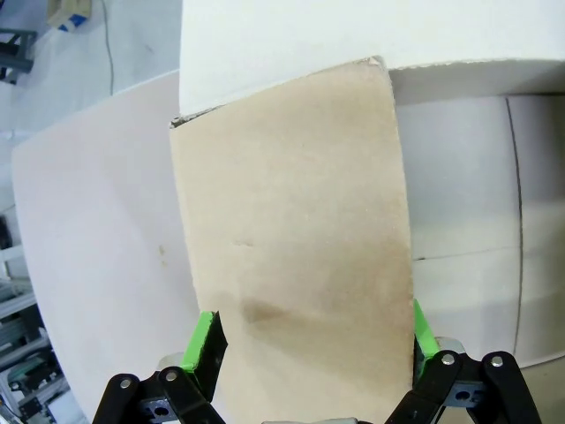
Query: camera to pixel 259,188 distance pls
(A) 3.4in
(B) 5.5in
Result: B
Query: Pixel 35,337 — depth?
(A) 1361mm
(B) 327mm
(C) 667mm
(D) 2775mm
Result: A
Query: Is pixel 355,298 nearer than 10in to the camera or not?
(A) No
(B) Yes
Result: B
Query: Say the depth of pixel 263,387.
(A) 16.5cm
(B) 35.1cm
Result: A
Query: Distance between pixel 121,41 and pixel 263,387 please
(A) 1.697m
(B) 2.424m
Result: A
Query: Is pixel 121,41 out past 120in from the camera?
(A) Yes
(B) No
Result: B
